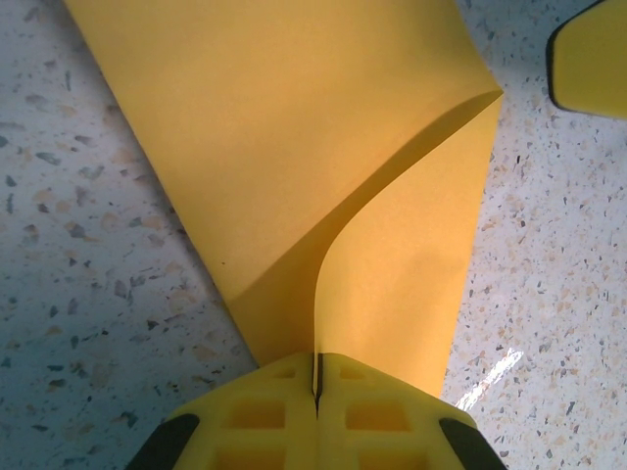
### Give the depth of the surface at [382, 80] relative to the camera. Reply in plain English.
I'd estimate 3.9 inches.

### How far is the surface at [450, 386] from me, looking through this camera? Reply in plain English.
Roughly 4.5 inches from the viewpoint.

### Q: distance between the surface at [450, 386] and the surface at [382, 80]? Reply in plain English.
My estimate is 3.6 inches.

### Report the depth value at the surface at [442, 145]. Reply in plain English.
Roughly 4.2 inches from the viewpoint.

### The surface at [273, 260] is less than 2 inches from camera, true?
nope

